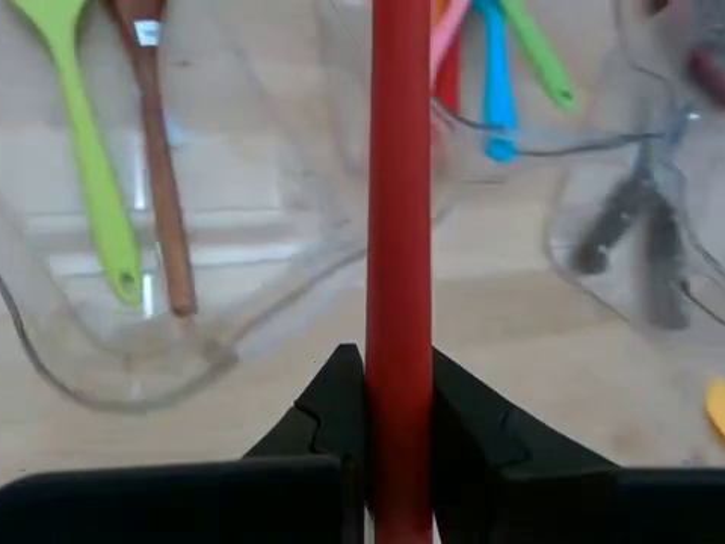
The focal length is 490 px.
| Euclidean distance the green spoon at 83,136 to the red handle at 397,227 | 21.3 cm. |
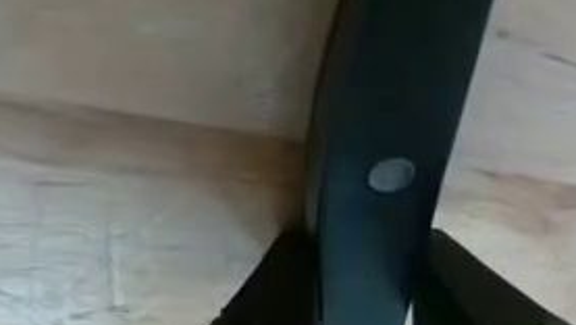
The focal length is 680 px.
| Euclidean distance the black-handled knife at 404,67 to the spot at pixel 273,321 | 3.3 cm. |
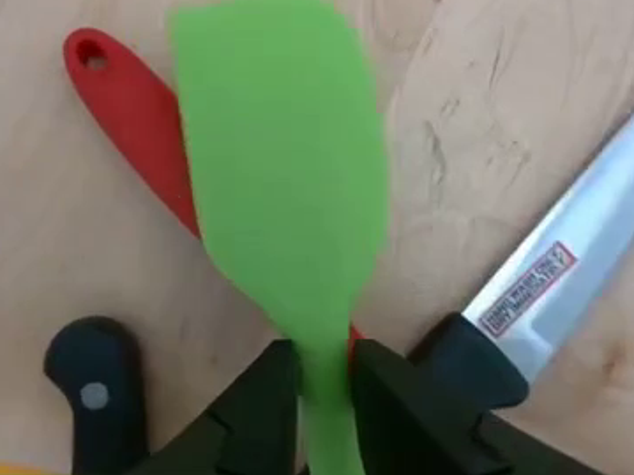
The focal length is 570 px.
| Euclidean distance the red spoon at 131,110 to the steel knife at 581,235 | 10.5 cm. |
